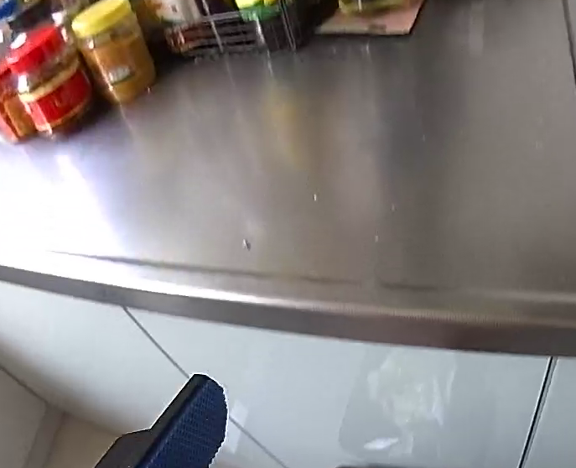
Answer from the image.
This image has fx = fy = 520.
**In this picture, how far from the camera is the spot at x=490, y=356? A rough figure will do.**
about 34 centimeters

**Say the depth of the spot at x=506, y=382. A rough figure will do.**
about 36 centimeters

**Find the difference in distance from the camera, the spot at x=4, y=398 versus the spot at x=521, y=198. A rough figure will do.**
about 79 centimeters

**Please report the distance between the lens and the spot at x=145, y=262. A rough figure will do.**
about 38 centimeters

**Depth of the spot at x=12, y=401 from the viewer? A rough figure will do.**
about 113 centimeters

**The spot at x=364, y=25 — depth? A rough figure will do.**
about 53 centimeters

